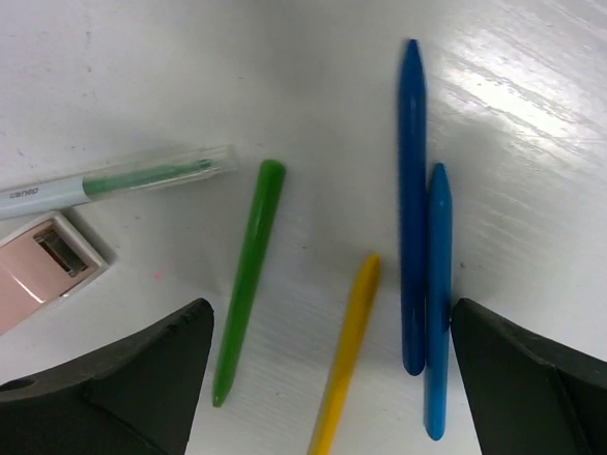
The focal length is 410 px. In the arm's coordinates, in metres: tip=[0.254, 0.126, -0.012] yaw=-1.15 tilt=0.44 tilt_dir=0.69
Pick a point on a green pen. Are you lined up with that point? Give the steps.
Green pen: at (249, 279)
Where the gripper would land: (332, 302)
Offset right in the image ≈ -0.031 m
Offset up in the image ≈ 0.009 m
Image right, in the arm's axes = (cos(yaw), sin(yaw)) = (cos(-1.15), sin(-1.15)) = (0.408, -0.913)
Image up, in the arm's axes = (-sin(yaw), cos(yaw)) = (0.913, 0.408)
Move = offset right * image right + offset up * image up = -0.031 * (0.408, -0.913) + 0.009 * (0.913, 0.408) = (-0.004, 0.032) m
Target = tip + move = (0.254, 0.126) + (-0.004, 0.032) = (0.250, 0.158) m
Length of the move = sqrt((-0.004)^2 + 0.032^2) = 0.032 m
Lined up (within 0.02 m)? 0.032 >= 0.02, so no
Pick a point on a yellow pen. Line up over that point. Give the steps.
Yellow pen: at (345, 362)
Where the gripper would land: (332, 302)
Offset right in the image ≈ 0.005 m
Offset up in the image ≈ -0.028 m
Image right, in the arm's axes = (cos(yaw), sin(yaw)) = (cos(-1.15), sin(-1.15)) = (0.408, -0.913)
Image up, in the arm's axes = (-sin(yaw), cos(yaw)) = (0.913, 0.408)
Move = offset right * image right + offset up * image up = 0.005 * (0.408, -0.913) + (-0.028) * (0.913, 0.408) = (-0.024, -0.016) m
Target = tip + move = (0.254, 0.126) + (-0.024, -0.016) = (0.230, 0.110) m
Length of the move = sqrt((-0.024)^2 + (-0.016)^2) = 0.029 m
Lined up before moving (within 0.02 m)? 0.029 >= 0.02, so no
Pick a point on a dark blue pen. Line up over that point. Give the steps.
Dark blue pen: at (412, 201)
Where the gripper would land: (332, 302)
Offset right in the image ≈ 0.027 m
Offset up in the image ≈ 0.041 m
Image right, in the arm's axes = (cos(yaw), sin(yaw)) = (cos(-1.15), sin(-1.15)) = (0.408, -0.913)
Image up, in the arm's axes = (-sin(yaw), cos(yaw)) = (0.913, 0.408)
Move = offset right * image right + offset up * image up = 0.027 * (0.408, -0.913) + 0.041 * (0.913, 0.408) = (0.048, -0.008) m
Target = tip + move = (0.254, 0.126) + (0.048, -0.008) = (0.302, 0.118) m
Length of the move = sqrt(0.048^2 + (-0.008)^2) = 0.049 m
Lined up before moving (within 0.02 m)? 0.049 >= 0.02, so no
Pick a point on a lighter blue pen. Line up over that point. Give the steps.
Lighter blue pen: at (438, 305)
Where the gripper would land: (332, 302)
Offset right in the image ≈ 0.039 m
Offset up in the image ≈ 0.003 m
Image right, in the arm's axes = (cos(yaw), sin(yaw)) = (cos(-1.15), sin(-1.15)) = (0.408, -0.913)
Image up, in the arm's axes = (-sin(yaw), cos(yaw)) = (0.913, 0.408)
Move = offset right * image right + offset up * image up = 0.039 * (0.408, -0.913) + 0.003 * (0.913, 0.408) = (0.019, -0.034) m
Target = tip + move = (0.254, 0.126) + (0.019, -0.034) = (0.273, 0.092) m
Length of the move = sqrt(0.019^2 + (-0.034)^2) = 0.039 m
Lined up before moving (within 0.02 m)? 0.039 >= 0.02, so no
